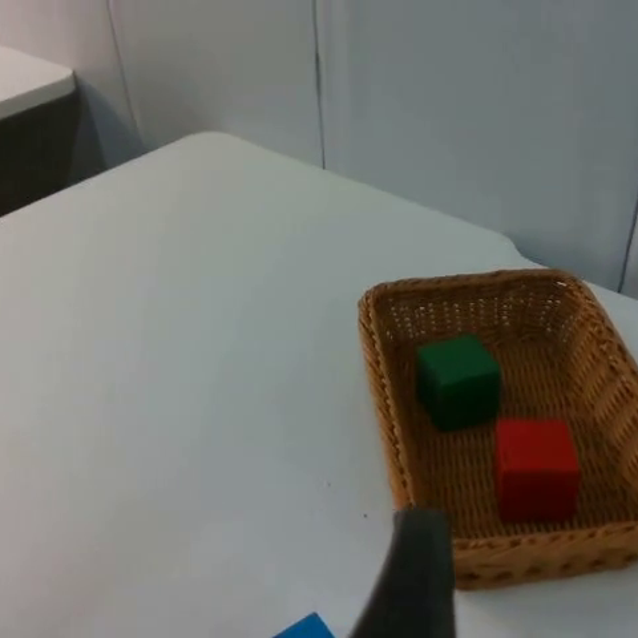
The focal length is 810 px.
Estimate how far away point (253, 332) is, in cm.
74.6
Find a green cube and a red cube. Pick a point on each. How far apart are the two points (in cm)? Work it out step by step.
Green cube: at (457, 382), depth ~ 59.1 cm
Red cube: at (537, 472), depth ~ 51.9 cm
Difference across the image ~ 6.9 cm
Depth difference = 59.1 - 51.9 = 7.2 cm
Distance = sqrt(difference across the image**2 + depth difference**2) = sqrt(6.9**2 + 7.2**2) = 10.0 cm
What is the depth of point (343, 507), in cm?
58.0
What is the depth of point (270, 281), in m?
0.812
